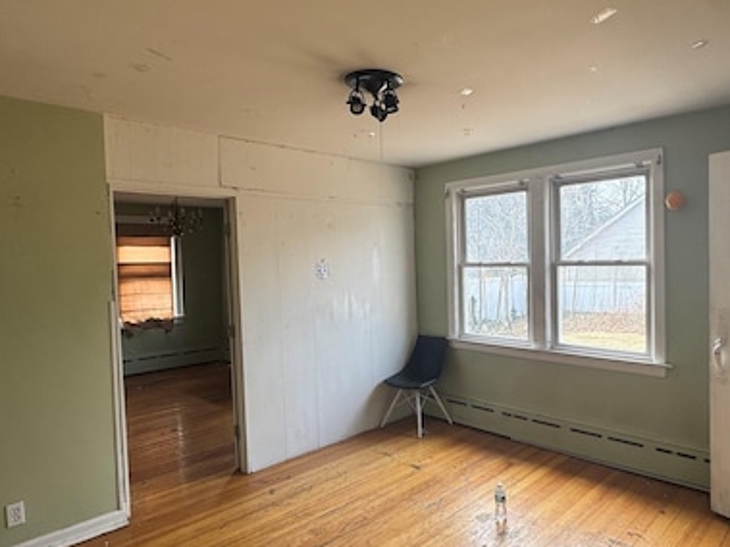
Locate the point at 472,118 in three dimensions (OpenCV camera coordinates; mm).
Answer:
(714, -991, 3088)

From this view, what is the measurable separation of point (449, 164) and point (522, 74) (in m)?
2.10

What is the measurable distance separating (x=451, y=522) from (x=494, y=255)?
222 centimetres

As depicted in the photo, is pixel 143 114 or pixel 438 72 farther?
pixel 143 114

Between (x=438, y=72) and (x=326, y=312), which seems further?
(x=326, y=312)

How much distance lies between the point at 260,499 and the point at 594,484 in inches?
86.8

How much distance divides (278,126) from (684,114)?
8.64 ft

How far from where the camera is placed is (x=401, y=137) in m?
3.60

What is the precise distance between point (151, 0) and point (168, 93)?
3.33ft

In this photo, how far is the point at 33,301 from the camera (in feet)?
9.54

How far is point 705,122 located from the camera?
9.34ft

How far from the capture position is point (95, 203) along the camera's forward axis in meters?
3.11

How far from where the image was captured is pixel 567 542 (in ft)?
8.27

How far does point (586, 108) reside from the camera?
287cm

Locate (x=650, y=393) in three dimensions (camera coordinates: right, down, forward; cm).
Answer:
(197, 83, 317)

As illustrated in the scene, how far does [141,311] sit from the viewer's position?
7329 millimetres

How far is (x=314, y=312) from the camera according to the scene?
4.13 meters

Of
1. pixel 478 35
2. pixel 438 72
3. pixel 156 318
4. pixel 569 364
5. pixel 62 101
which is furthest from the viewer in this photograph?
pixel 156 318

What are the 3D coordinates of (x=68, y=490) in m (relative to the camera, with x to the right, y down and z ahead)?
(-1.64, 1.22, 3.00)

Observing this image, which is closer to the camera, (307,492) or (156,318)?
(307,492)

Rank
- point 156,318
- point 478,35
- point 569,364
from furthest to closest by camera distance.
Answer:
point 156,318, point 569,364, point 478,35

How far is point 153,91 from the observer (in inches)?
107

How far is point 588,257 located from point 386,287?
1.84 meters
